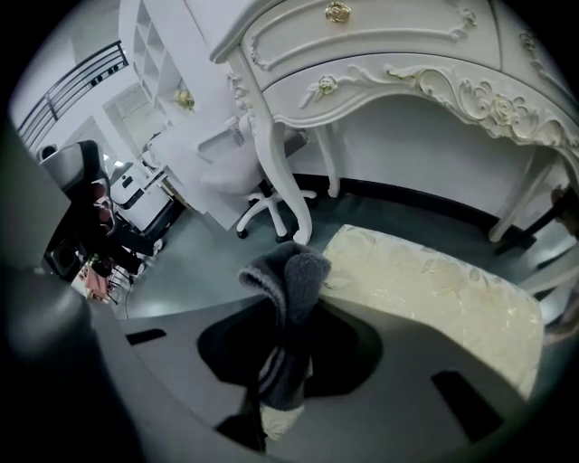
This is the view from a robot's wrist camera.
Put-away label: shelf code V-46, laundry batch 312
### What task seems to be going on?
A gripper seems to be holding and moving a piece of fabric near a seat.

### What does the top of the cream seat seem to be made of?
Patterned fabric upholstery

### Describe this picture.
A gripper holds a dark grey cloth in front of an ornate white table and a cream patterned seat, with office chairs and other furniture in the background.

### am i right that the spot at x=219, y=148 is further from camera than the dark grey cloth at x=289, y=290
Yep

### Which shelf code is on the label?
The shelf code on the label is V-46.

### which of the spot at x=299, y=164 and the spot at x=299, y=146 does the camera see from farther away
spot at x=299, y=164

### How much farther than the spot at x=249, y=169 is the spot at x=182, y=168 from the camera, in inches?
7

